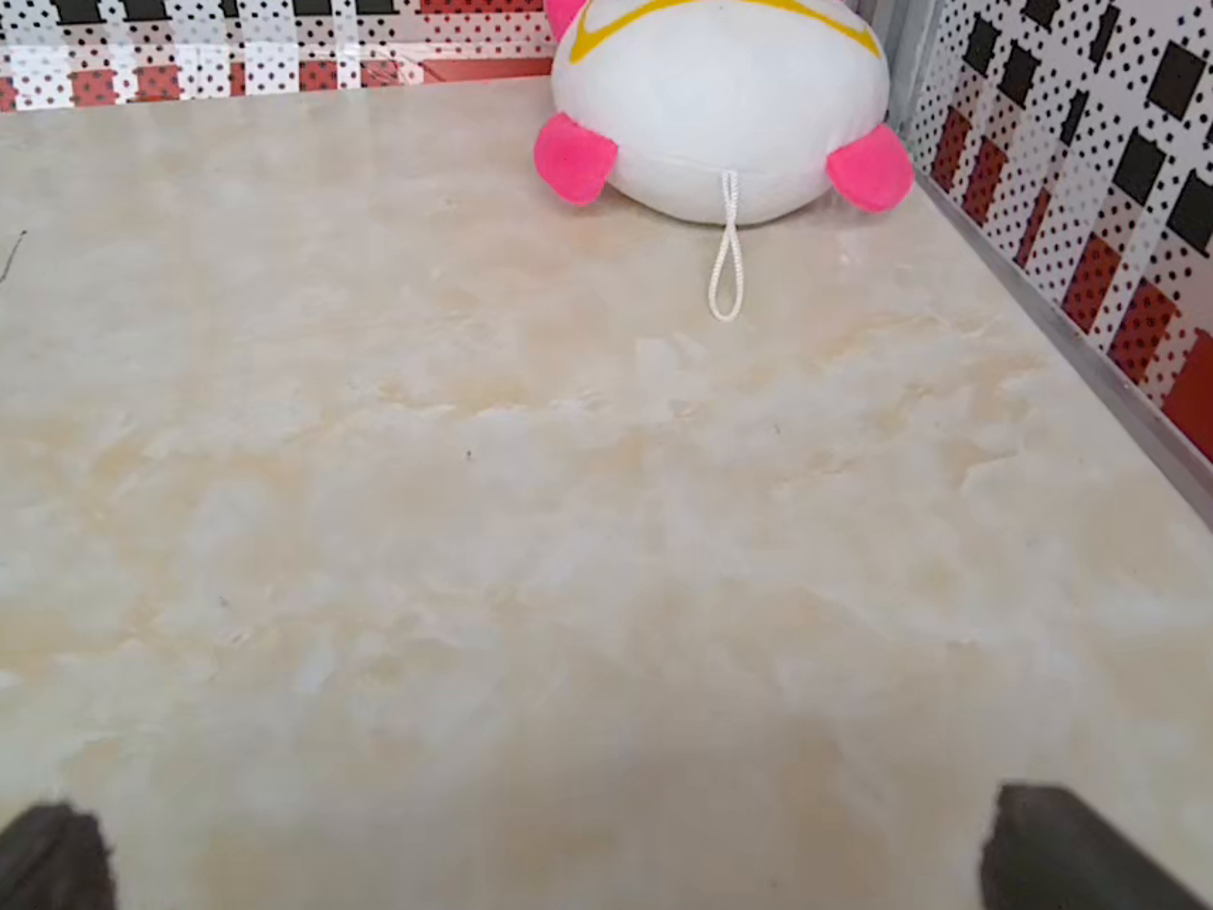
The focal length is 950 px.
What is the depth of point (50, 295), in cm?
34.9
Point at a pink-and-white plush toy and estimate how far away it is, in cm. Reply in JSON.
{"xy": [720, 74], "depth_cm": 32.6}
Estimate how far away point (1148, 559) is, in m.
0.270
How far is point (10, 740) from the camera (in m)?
0.218
